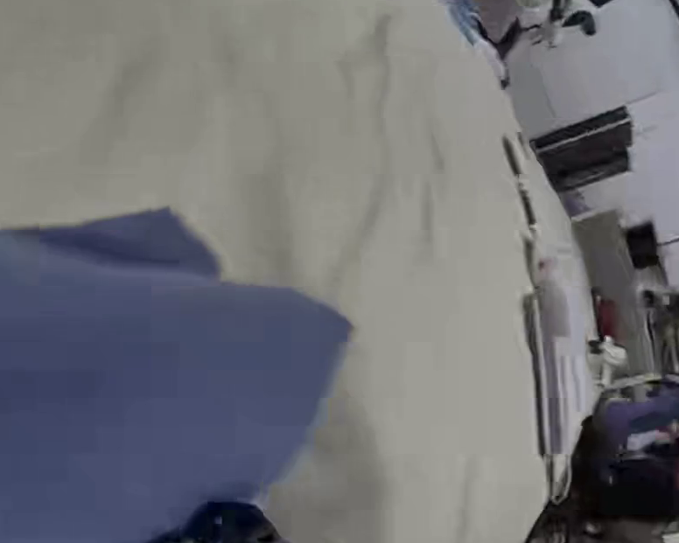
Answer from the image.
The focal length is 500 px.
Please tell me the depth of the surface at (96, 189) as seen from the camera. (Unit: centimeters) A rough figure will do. Maybe 12 cm.
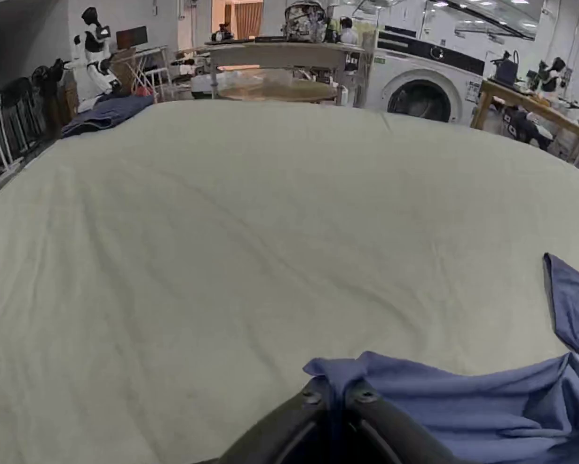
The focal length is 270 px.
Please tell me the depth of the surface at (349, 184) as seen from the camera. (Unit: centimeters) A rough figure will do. Maybe 40 cm.
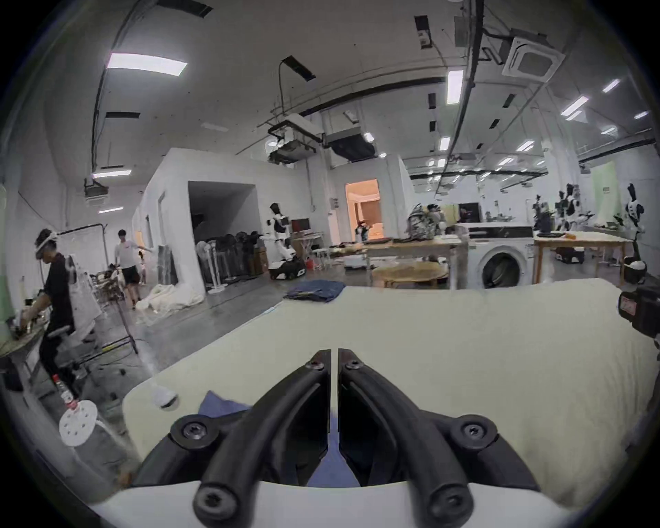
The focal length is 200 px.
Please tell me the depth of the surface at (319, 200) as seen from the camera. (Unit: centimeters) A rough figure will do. Maybe 627 cm.
